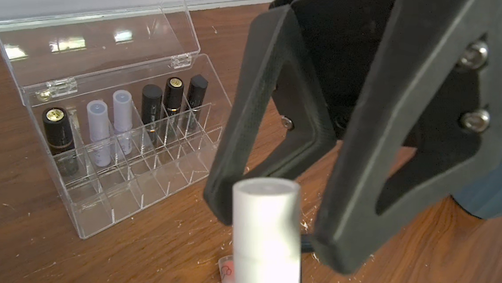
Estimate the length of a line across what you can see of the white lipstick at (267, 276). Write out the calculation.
Actual size ≈ 1.7 cm
Edges: (234, 276), (300, 276)
Size in pixels = 300 − 234 = 66 px
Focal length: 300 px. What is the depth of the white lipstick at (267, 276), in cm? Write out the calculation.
Distance from the camera = focal length × actual size ÷ size in pixels = 300 × 1.7 ÷ 66 = 7.7 cm
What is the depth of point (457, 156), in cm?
9.5
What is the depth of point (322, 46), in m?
0.124
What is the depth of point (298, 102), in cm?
13.2
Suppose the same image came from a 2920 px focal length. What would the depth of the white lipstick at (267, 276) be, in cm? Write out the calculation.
Distance from the camera = focal length × actual size ÷ size in pixels = 2920 × 1.7 ÷ 66 = 75.2 cm
